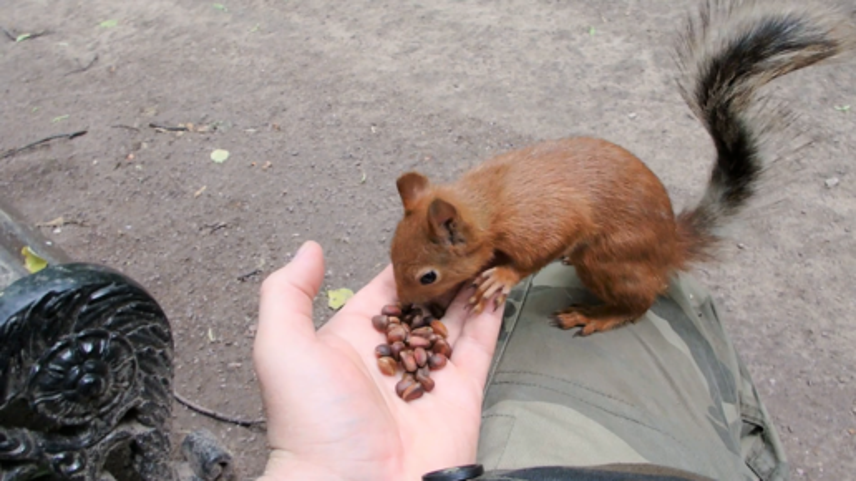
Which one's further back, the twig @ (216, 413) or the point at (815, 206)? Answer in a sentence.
Of the twig @ (216, 413) and the point at (815, 206), the one farther from the camera is the point at (815, 206).
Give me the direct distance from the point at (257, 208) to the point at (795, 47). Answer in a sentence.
A string stretched from the point at (257, 208) to the point at (795, 47) would measure 23.1 inches.
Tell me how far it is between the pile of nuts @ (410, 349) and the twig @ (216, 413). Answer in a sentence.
The pile of nuts @ (410, 349) and the twig @ (216, 413) are 9.9 inches apart.
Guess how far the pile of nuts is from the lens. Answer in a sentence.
The pile of nuts lies at roughly 27.6 inches from the camera.
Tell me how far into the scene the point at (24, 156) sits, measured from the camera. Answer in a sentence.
The camera is separated from the point at (24, 156) by 46.4 inches.
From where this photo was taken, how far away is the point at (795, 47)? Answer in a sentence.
The range from the camera to the point at (795, 47) is 27.6 inches.
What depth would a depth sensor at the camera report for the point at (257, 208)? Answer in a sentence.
The range from the camera to the point at (257, 208) is 43.0 inches.
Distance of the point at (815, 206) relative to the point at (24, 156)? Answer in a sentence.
The distance of the point at (24, 156) from the point at (815, 206) is about 33.8 inches.
